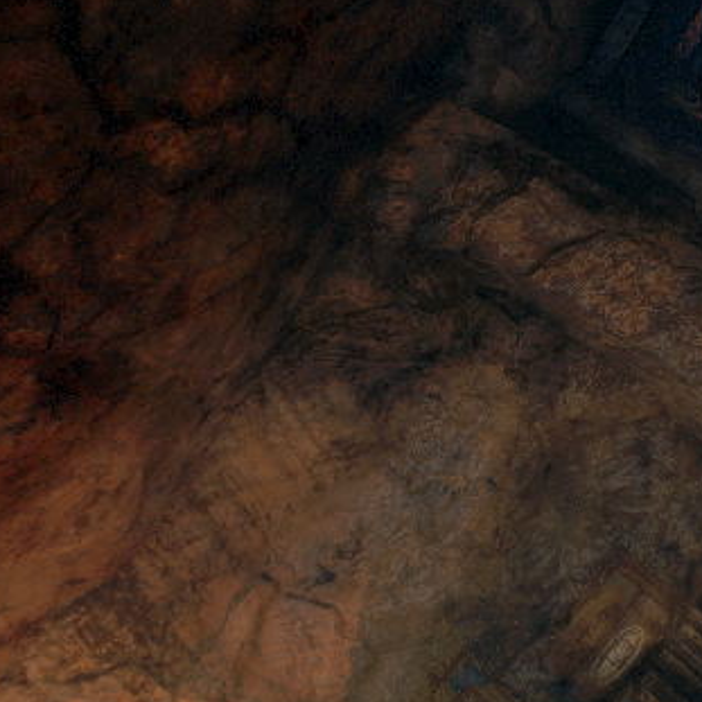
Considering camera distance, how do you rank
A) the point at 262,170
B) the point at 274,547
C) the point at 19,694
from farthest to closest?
the point at 274,547 > the point at 19,694 > the point at 262,170

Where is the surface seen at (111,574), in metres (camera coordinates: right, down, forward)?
(-2.29, 2.16, 7.69)

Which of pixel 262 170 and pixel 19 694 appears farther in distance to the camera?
pixel 19 694

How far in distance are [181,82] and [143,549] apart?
5.52m

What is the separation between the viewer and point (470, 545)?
310 inches

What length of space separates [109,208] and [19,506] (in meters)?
2.87

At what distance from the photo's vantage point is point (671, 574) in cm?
722

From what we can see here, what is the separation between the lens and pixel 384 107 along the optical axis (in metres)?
6.07

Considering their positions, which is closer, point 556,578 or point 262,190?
point 262,190

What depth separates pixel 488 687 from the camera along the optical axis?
5581 millimetres

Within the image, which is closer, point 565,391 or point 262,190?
point 262,190

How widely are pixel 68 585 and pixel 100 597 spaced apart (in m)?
0.52

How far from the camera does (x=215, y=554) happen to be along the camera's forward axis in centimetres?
843

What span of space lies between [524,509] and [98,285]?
210 inches

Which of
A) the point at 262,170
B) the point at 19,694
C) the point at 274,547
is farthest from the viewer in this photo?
the point at 274,547

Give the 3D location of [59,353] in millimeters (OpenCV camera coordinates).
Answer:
(-1755, -11, 4737)

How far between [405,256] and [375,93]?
2.06 metres

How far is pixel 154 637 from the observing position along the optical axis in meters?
8.12

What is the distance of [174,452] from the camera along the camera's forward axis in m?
7.37

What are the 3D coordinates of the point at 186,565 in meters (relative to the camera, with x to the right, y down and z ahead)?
(-1.71, 2.27, 8.29)

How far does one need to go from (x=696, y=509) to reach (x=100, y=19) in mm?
6985

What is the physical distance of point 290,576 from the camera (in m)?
8.74

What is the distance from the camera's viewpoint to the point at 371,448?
842 centimetres
